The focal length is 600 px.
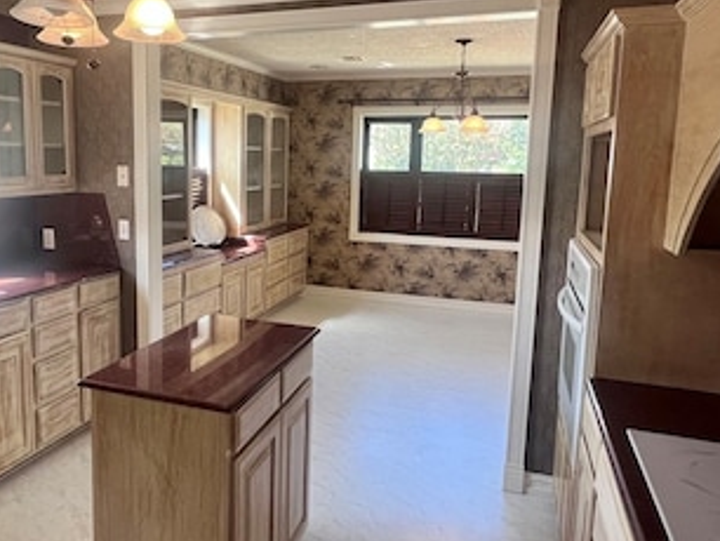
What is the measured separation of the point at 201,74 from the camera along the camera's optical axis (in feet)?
16.1

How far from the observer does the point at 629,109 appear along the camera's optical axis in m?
2.01

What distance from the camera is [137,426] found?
5.90ft

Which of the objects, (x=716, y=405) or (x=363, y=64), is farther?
(x=363, y=64)

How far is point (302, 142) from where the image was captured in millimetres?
6817

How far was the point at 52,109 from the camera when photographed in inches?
131

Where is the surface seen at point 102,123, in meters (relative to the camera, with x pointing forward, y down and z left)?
(3.46, -0.91, 1.60)

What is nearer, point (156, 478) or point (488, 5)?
point (156, 478)

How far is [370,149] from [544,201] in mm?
3942

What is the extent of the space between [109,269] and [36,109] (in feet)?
3.38

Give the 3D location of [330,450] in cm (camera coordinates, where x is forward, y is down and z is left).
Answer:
(353, 102, 21)

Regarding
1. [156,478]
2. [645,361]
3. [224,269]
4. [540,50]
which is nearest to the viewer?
[156,478]

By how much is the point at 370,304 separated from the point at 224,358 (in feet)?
15.5

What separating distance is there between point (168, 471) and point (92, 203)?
232 centimetres

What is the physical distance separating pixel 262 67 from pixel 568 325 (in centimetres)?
442

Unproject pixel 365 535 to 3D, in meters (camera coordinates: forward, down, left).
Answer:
(2.79, 1.17, 0.01)

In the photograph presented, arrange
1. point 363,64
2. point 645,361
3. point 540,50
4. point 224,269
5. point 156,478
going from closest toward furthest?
1. point 156,478
2. point 645,361
3. point 540,50
4. point 224,269
5. point 363,64

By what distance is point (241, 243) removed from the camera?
5.62 metres

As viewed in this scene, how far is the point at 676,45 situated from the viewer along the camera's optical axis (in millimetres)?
1932

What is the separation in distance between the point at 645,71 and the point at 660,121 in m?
0.16

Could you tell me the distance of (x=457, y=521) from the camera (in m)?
2.98

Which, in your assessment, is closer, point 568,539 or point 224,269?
point 568,539

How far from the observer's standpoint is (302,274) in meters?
6.85
